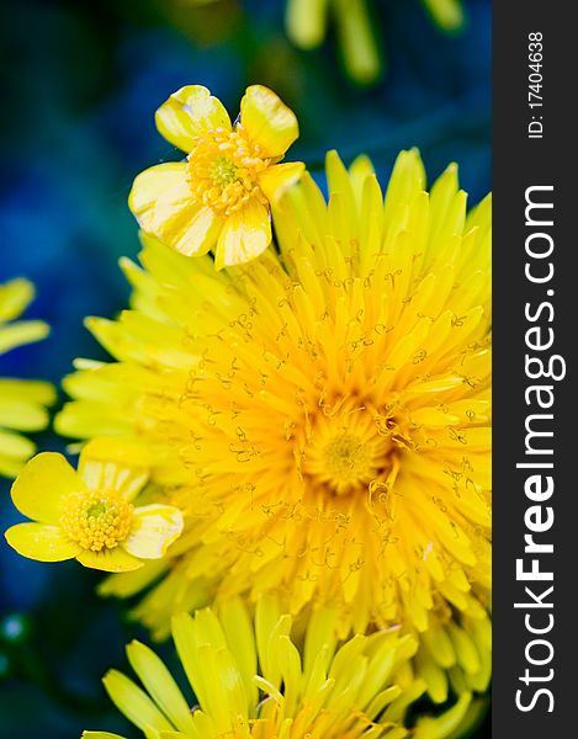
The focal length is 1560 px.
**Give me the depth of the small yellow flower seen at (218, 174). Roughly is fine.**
14 cm, roughly.

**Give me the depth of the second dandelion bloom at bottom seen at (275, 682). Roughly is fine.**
14 cm, roughly.

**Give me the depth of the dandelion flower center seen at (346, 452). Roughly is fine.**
14 cm, roughly.

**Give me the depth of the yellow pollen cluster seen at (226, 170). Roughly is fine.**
14 cm, roughly.

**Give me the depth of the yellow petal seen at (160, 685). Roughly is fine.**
14 cm, roughly.

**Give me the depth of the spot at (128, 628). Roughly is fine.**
15 cm, roughly.

